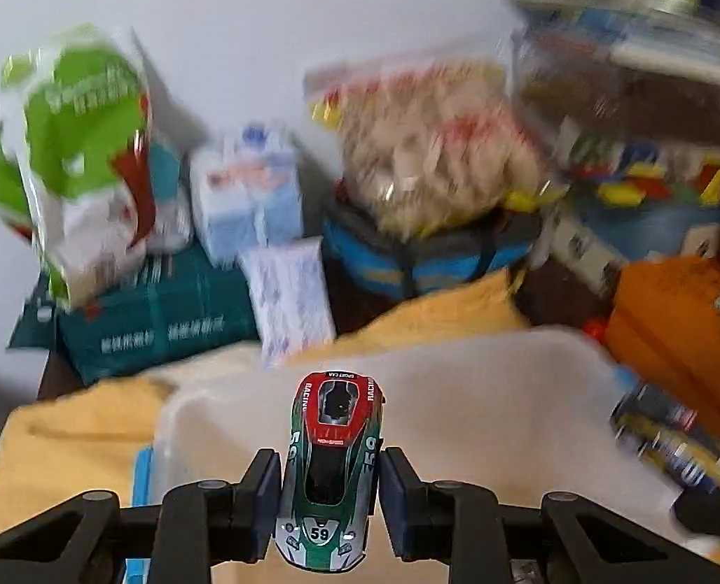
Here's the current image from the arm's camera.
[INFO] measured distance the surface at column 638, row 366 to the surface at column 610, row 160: 23.0 centimetres.
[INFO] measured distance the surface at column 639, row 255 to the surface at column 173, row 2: 61.0 centimetres.
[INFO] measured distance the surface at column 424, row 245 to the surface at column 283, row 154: 17.0 centimetres.
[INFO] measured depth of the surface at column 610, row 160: 53.1 centimetres.
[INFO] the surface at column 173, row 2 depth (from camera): 50.2 centimetres.
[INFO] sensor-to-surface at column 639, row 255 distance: 55.5 centimetres.
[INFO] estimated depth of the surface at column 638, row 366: 48.7 centimetres.
